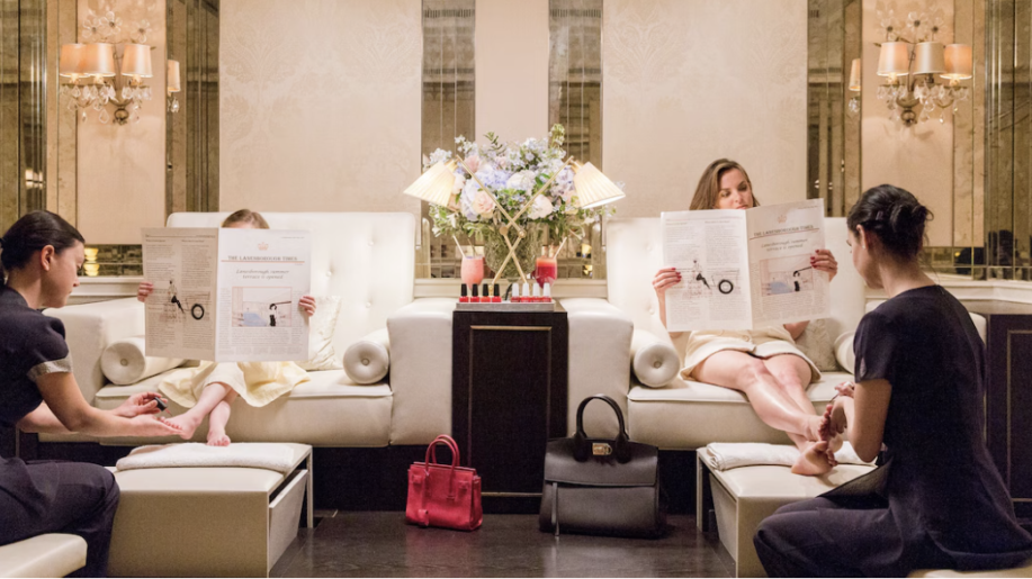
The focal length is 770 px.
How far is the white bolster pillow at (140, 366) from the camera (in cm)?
278.9
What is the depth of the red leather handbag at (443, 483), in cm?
264.5
